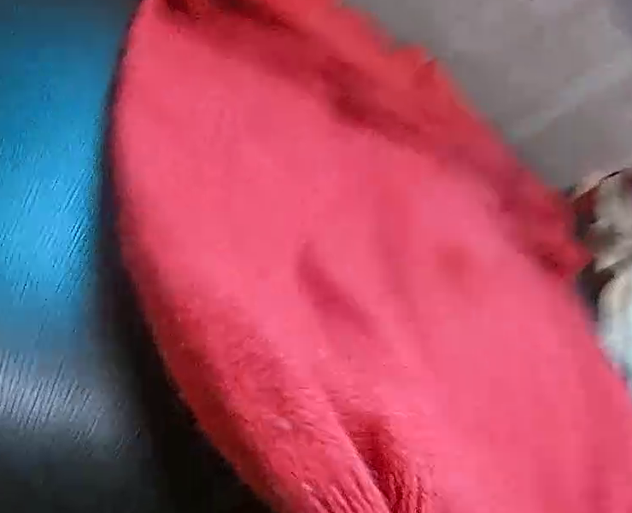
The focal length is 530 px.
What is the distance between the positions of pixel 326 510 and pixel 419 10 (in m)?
0.634

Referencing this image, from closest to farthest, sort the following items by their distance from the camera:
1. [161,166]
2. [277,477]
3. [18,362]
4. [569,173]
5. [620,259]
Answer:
[277,477] < [18,362] < [161,166] < [620,259] < [569,173]

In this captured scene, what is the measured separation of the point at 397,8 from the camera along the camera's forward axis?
1.962 ft

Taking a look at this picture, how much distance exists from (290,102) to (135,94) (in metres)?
0.097

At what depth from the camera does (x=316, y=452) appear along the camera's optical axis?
0.321ft

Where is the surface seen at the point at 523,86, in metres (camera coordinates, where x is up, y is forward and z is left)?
(0.252, 0.673, -0.274)

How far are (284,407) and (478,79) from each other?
2.179 ft

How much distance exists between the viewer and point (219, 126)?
21.6cm

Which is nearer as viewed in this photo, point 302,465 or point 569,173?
point 302,465

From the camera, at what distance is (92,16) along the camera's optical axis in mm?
247

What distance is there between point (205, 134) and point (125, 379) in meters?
0.102

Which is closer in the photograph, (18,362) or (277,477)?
(277,477)

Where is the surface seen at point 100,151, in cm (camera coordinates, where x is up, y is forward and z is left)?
(4.5, 19.4, 8.5)

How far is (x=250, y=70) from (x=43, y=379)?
0.195 metres

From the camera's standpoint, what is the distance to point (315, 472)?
0.309 ft

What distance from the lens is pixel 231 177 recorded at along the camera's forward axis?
197 mm

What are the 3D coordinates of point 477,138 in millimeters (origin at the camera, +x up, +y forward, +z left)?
(103, 420, -129)

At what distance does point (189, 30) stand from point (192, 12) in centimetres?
1.8

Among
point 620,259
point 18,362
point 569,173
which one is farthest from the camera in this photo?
point 569,173

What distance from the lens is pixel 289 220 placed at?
0.205 metres

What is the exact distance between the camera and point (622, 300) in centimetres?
53.6

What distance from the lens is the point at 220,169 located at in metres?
0.196
